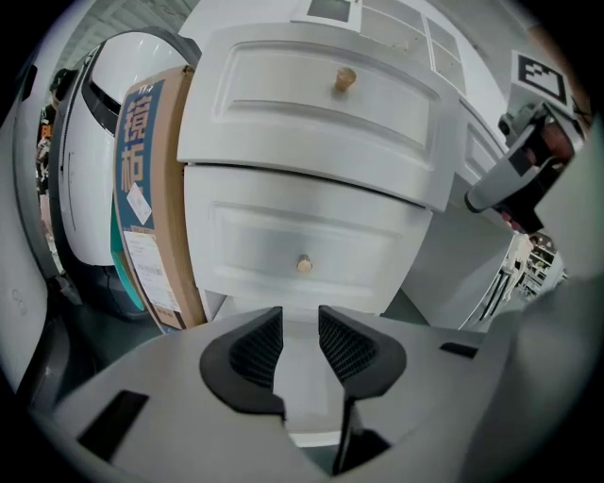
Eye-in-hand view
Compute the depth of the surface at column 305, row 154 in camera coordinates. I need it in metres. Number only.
0.140

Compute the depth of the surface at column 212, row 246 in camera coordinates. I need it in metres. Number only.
0.202

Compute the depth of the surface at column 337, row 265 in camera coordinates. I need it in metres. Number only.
0.217

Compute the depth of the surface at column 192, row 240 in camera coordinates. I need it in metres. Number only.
0.196

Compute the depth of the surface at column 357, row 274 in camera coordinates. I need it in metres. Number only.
0.224

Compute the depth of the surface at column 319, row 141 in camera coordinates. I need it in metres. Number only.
0.135

